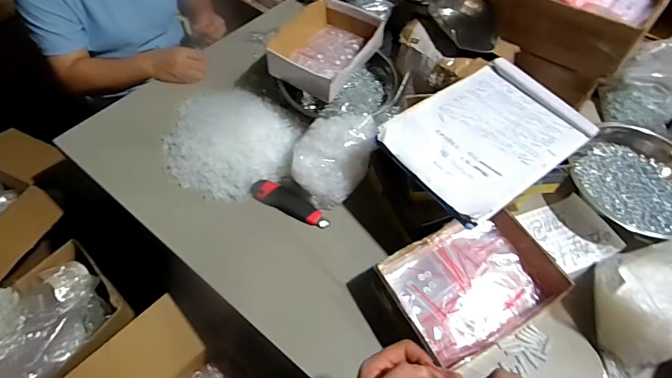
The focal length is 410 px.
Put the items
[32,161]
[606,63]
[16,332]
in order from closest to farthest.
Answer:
[606,63] → [16,332] → [32,161]

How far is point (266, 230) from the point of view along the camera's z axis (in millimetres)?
736

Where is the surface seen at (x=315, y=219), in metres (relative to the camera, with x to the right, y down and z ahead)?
(-0.036, 0.053, 0.746)

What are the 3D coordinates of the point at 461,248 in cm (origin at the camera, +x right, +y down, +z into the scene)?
(20.5, 9.5, 67.2)

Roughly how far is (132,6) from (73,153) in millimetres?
447

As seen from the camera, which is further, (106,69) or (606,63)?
(106,69)

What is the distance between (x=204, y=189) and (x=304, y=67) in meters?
0.298

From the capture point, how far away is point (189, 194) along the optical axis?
76.9 centimetres

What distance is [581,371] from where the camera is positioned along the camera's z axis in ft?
2.036

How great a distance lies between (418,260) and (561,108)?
1.149 ft

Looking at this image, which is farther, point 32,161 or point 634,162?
point 32,161

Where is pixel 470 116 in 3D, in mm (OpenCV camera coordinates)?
(224, -120, 677)

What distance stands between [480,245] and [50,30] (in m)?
1.000

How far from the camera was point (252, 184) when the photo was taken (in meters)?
0.766

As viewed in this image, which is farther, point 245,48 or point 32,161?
point 32,161

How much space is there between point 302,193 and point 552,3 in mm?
565

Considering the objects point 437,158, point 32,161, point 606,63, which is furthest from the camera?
point 32,161

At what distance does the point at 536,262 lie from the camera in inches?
25.92

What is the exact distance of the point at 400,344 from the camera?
0.465 metres

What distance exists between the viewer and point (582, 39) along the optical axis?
2.409 feet

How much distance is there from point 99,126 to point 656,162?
1119 millimetres

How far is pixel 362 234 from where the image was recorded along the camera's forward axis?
2.389 feet

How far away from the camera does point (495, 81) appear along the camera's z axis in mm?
728
